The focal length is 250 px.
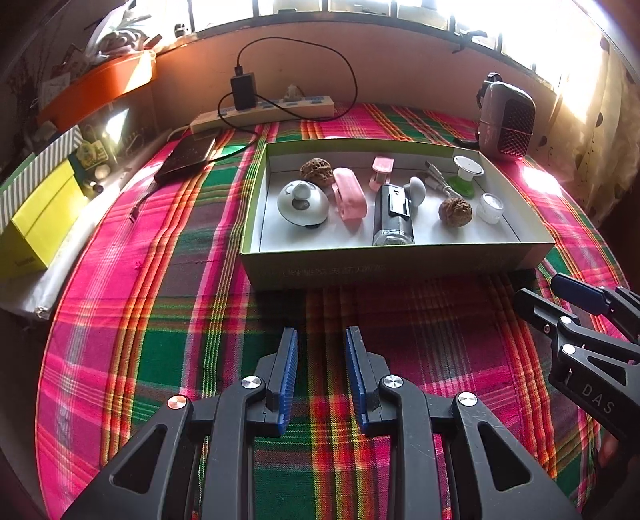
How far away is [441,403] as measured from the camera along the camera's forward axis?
0.226 feet

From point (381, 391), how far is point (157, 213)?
260mm

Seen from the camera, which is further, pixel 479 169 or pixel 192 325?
pixel 479 169

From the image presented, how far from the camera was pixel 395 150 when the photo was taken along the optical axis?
22.4 cm

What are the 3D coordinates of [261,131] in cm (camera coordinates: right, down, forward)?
(-9.1, -21.8, 33.2)

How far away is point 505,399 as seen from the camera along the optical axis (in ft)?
0.339

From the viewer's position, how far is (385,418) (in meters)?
0.066

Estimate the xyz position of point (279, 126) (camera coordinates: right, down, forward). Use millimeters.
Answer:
(-64, -233, 341)

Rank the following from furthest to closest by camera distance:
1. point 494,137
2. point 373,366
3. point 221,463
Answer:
point 494,137 → point 373,366 → point 221,463

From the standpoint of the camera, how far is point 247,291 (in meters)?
0.155

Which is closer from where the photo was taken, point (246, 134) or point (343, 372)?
point (343, 372)

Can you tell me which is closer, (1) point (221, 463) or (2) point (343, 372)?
(1) point (221, 463)

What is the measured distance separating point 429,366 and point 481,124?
36.9 cm

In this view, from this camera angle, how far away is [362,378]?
3.19 inches

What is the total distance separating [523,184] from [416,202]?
9.40 inches

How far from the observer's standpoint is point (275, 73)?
1.248 ft

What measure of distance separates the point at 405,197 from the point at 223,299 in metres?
0.155

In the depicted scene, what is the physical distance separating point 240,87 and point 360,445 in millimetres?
482

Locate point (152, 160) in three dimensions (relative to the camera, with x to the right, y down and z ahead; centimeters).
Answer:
(-28.0, -18.6, 31.1)

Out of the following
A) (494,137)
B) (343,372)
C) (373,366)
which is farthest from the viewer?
(494,137)

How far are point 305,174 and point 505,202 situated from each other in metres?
0.203

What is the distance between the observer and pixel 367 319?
0.467 feet

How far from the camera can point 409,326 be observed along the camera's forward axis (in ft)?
0.454
